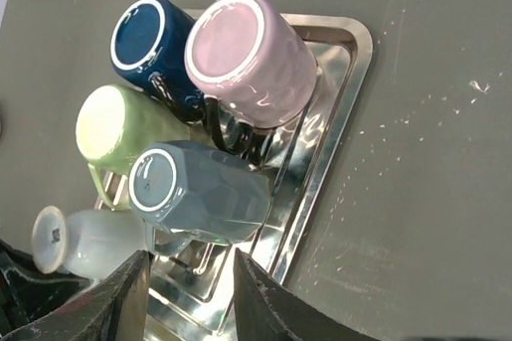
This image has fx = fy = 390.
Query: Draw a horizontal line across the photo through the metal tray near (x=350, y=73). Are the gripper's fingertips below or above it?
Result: Below.
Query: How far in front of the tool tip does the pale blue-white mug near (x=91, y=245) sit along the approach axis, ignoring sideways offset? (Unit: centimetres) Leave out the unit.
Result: 12.1
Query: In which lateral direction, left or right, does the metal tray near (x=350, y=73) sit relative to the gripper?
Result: right
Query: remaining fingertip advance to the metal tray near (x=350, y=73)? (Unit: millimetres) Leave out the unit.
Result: 210
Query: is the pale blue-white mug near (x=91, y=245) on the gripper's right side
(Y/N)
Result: N.
